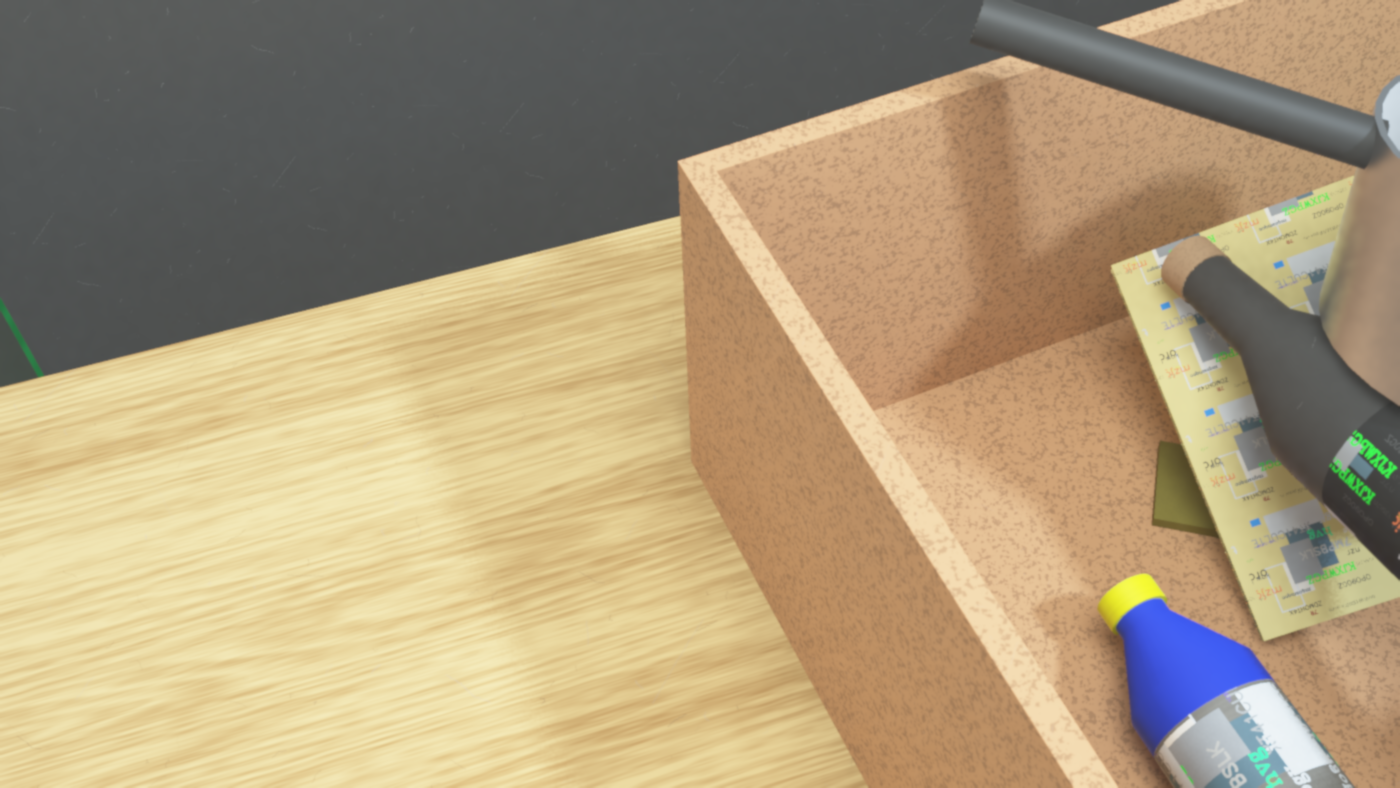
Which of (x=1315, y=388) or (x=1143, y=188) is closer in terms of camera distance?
(x=1315, y=388)

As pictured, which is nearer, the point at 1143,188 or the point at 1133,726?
the point at 1133,726

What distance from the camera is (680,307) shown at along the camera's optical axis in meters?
0.908

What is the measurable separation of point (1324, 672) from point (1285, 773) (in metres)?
0.117

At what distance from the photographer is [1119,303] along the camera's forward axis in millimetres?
878

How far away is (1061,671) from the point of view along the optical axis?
0.751 metres

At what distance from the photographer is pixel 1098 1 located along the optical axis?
1199 millimetres

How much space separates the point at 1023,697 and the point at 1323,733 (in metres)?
0.299

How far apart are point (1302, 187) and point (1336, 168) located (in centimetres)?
2.2

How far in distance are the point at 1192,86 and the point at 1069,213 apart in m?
0.163

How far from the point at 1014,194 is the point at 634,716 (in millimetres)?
315

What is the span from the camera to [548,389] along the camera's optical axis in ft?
2.860

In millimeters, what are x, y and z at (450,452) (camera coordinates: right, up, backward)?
(-136, -32, -846)

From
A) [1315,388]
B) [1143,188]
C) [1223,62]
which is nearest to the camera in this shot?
[1315,388]

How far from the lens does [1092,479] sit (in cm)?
82.2

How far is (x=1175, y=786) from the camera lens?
2.253 feet

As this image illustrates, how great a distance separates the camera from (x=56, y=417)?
867 mm

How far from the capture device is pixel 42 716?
29.59 inches

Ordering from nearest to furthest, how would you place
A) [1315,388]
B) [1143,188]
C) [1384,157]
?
[1384,157]
[1315,388]
[1143,188]

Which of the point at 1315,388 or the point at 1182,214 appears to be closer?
the point at 1315,388

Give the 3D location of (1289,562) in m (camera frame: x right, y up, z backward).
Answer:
(0.288, -0.082, -0.754)

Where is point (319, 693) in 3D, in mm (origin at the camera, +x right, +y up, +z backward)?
(-186, -146, -756)

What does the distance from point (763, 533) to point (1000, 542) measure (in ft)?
0.448
